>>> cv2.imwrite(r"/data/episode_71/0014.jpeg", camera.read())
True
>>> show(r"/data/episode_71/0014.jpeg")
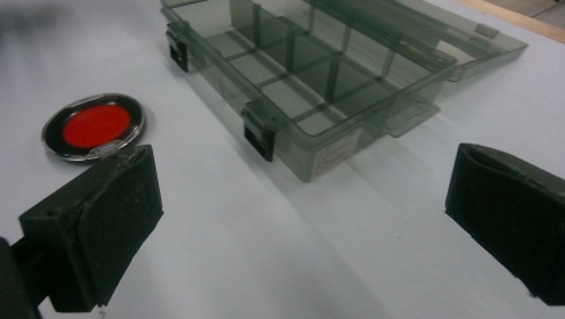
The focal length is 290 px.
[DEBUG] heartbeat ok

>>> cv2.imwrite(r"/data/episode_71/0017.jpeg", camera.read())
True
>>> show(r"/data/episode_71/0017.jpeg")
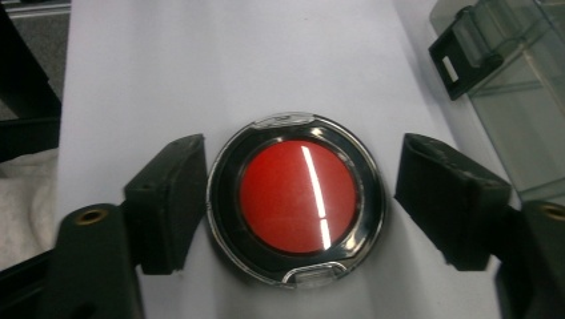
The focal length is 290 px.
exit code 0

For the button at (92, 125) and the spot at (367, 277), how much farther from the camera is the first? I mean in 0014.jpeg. 51 mm.
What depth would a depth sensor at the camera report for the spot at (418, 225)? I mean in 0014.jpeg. Roughly 157 mm.
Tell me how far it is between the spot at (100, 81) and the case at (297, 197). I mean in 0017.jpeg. 98 mm or so.
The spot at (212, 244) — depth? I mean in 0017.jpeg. 98 mm.
